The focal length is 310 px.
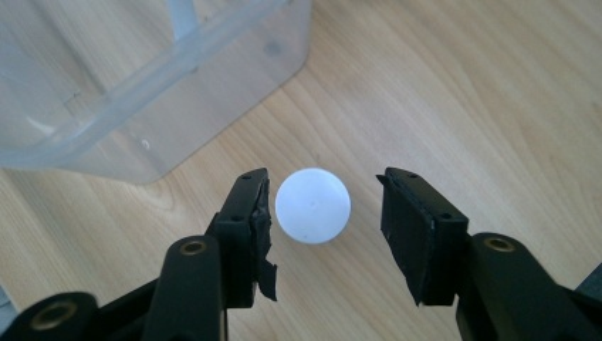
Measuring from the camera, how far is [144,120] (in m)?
0.150

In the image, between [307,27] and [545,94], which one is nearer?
[307,27]

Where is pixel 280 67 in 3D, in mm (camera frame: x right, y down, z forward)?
(-13, -70, 207)

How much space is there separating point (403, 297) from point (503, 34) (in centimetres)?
21.4

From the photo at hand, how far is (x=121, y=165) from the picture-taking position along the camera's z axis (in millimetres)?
173

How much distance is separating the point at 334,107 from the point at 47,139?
168 millimetres

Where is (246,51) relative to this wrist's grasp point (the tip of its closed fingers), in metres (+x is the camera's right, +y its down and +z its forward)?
(-0.037, -0.072, 0.051)

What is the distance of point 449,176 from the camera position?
21.8cm

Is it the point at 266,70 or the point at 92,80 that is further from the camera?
the point at 92,80

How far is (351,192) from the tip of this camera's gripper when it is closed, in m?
0.107

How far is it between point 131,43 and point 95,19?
0.121 feet

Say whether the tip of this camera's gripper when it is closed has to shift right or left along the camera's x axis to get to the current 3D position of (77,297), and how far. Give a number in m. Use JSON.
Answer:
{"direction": "left", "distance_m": 0.051}

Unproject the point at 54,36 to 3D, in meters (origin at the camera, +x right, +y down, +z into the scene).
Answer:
(-0.191, -0.105, 0.238)

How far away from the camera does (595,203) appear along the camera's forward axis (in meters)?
0.215

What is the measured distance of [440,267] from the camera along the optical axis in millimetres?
73

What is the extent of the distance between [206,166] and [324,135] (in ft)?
0.286

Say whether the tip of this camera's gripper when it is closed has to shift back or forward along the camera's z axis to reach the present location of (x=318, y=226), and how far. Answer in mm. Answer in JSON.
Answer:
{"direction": "forward", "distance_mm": 44}

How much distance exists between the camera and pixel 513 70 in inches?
9.20

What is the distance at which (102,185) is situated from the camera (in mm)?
216

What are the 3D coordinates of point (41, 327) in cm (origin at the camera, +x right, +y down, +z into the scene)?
(-4.3, 2.6, 5.1)

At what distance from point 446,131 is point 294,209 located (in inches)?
5.41

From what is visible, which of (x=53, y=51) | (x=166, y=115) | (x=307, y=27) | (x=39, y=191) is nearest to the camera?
(x=166, y=115)

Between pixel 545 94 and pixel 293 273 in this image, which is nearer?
pixel 293 273

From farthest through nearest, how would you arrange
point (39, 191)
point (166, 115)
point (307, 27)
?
point (39, 191) → point (307, 27) → point (166, 115)

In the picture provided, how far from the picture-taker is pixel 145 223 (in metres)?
0.211

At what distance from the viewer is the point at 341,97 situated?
22.9cm

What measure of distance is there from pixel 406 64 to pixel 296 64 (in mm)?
86
